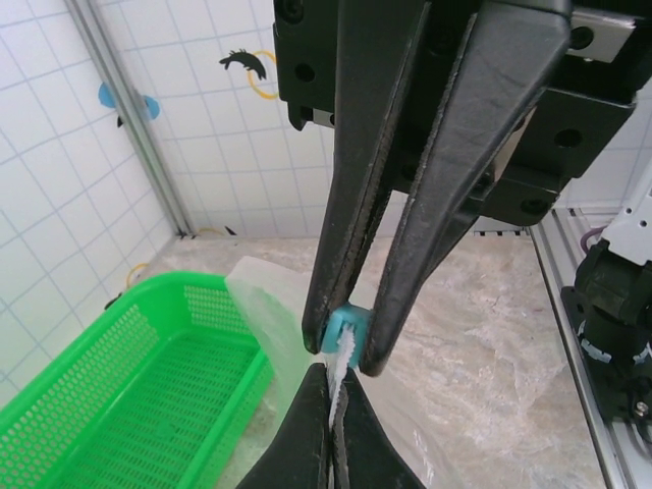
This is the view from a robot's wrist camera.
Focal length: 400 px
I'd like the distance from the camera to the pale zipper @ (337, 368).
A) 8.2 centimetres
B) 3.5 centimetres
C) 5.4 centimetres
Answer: A)
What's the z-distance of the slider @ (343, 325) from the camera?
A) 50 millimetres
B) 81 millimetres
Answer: B)
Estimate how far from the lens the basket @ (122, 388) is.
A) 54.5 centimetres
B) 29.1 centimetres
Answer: A)
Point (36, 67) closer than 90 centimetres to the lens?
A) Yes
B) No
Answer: A)
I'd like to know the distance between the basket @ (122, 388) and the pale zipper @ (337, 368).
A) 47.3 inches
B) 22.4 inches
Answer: B)
